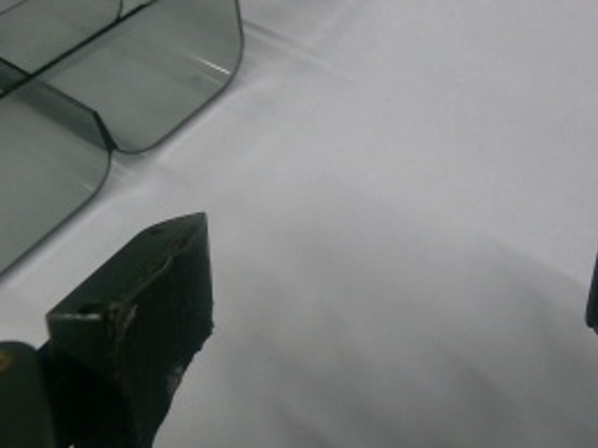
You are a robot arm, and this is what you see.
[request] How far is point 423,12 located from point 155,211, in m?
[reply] Just about 0.137 m.
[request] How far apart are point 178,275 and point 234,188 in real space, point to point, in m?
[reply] It comes to 0.079 m.
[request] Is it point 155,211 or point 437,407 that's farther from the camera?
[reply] Point 155,211 is further.
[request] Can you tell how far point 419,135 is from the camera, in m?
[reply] About 0.167 m from the camera.
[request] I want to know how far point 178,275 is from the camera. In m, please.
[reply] About 0.081 m.
